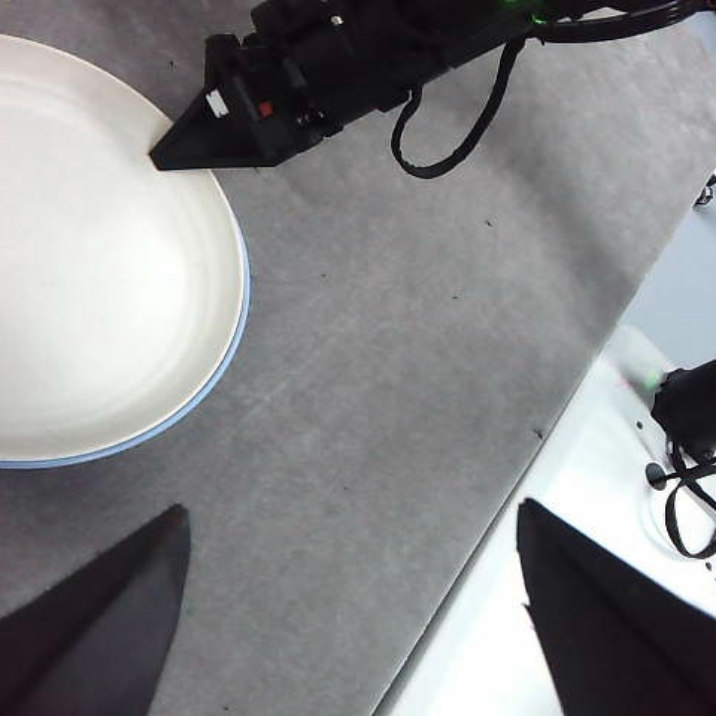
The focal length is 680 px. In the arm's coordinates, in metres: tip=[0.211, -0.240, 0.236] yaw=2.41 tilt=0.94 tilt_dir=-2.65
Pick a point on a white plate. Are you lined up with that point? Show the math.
White plate: pixel (57, 305)
Going straight down, the gripper lands at: (153, 647)
Offset right in the picture ≈ -0.068 m
Offset up in the picture ≈ 0.138 m
Picture right, in the arm's axes = (cos(yaw), sin(yaw)) = (cos(2.41), sin(2.41)) = (-0.744, 0.668)
Picture up, in the arm's axes = (-sin(yaw), cos(yaw)) = (-0.668, -0.744)
Move = offset right * picture right + offset up * picture up = -0.068 * (-0.744, 0.668) + 0.138 * (-0.668, -0.744) = (-0.042, -0.148) m
New position = tip + move = (0.211, -0.240) + (-0.042, -0.148) = (0.169, -0.388) m
Length of the move = sqrt((-0.042)^2 + (-0.148)^2) = 0.154 m
Lined up (within 0.02 m)? 0.154 >= 0.02, so no
